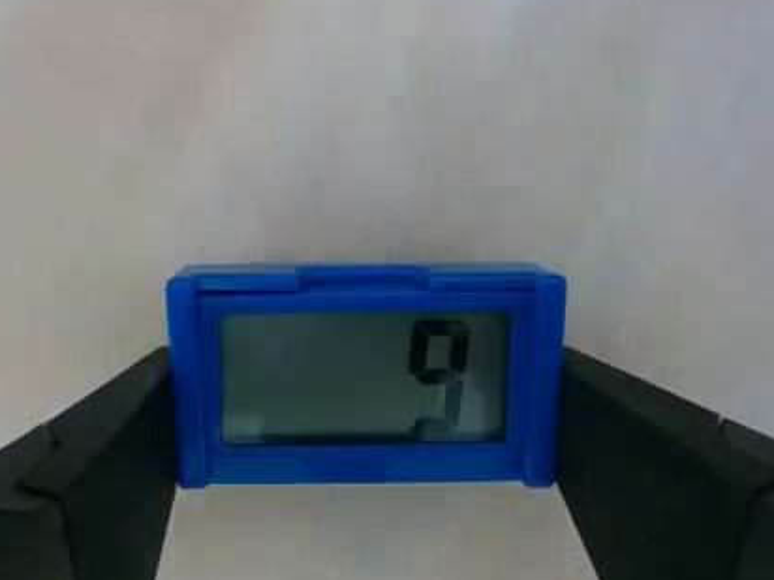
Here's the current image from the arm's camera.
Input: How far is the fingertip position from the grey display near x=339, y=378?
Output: About 1.0 centimetres.
